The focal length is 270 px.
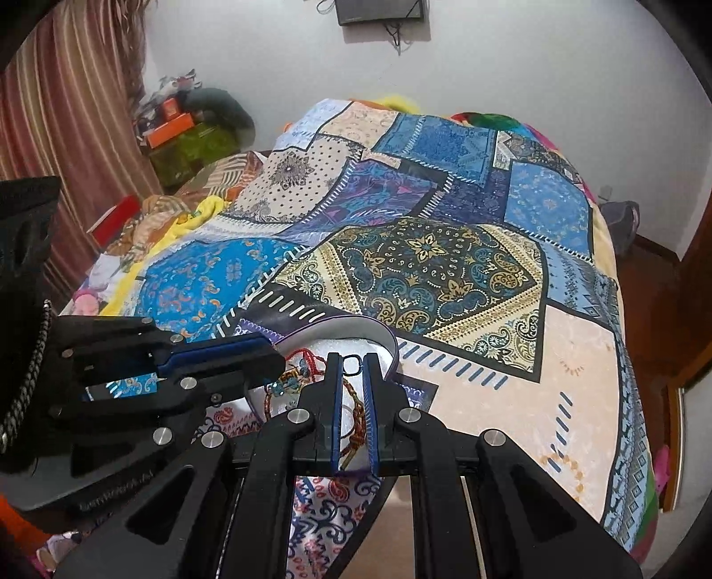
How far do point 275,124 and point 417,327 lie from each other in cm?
165.1

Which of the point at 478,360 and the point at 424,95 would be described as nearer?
the point at 478,360

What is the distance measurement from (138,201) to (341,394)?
1.346 m

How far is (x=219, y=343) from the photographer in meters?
0.118

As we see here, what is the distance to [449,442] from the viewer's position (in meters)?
0.065

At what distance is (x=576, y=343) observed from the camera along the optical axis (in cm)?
16.8

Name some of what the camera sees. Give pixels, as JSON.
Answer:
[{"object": "small metal ring", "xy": [353, 358]}]

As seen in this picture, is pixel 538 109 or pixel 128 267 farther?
pixel 538 109

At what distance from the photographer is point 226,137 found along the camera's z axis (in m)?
1.392

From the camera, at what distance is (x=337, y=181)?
20.21 inches

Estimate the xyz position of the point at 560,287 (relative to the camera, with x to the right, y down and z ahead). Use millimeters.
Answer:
(202, -7, 201)

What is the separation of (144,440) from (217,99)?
5.642 ft

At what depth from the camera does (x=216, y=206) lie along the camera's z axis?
23.37 inches

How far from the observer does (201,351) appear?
111mm

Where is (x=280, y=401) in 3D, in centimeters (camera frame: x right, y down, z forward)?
(-3.8, 6.1, 14.8)

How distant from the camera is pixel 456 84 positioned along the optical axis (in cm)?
92.0

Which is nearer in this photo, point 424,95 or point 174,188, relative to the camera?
point 424,95

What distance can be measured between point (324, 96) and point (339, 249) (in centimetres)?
137.3
